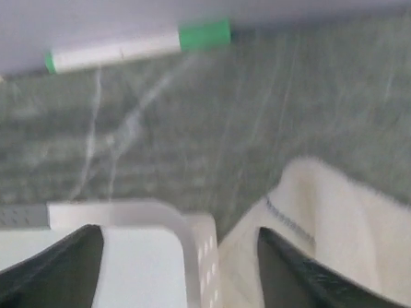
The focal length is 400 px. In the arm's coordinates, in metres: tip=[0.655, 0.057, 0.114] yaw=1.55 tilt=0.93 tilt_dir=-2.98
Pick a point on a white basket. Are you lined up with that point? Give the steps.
White basket: pixel (197, 240)
Going straight down, the gripper lands at: (189, 230)
Offset right in the image ≈ 0.001 m
Offset up in the image ≈ -0.005 m
Image right, in the arm's axes = (cos(yaw), sin(yaw)) = (cos(1.55), sin(1.55)) = (0.021, 1.000)
Image up, in the arm's axes = (-sin(yaw), cos(yaw)) = (-1.000, 0.021)
Move = offset right × image right + offset up × image up = 0.001 × (0.021, 1.000) + (-0.005) × (-1.000, 0.021) = (0.005, 0.001) m
Goal = tip + move = (0.655, 0.057) + (0.005, 0.001) = (0.660, 0.058) m
Distance to move = √(0.005² + 0.001²) = 0.005 m
Lined up (within 0.02 m)? 0.005 < 0.02, so yes
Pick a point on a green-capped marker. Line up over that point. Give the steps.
Green-capped marker: pixel (138, 46)
Going straight down, the gripper lands at: (189, 230)
Offset right in the image ≈ -0.054 m
Offset up in the image ≈ 0.107 m
Image right, in the arm's axes = (cos(yaw), sin(yaw)) = (cos(1.55), sin(1.55)) = (0.021, 1.000)
Image up, in the arm's axes = (-sin(yaw), cos(yaw)) = (-1.000, 0.021)
Move = offset right × image right + offset up × image up = -0.054 × (0.021, 1.000) + 0.107 × (-1.000, 0.021) = (-0.108, -0.052) m
Goal = tip + move = (0.655, 0.057) + (-0.108, -0.052) = (0.547, 0.005) m
Distance to move = √((-0.108)² + (-0.052)²) = 0.120 m
Lined up before moving (within 0.02 m)? 0.120 ≥ 0.02, so no
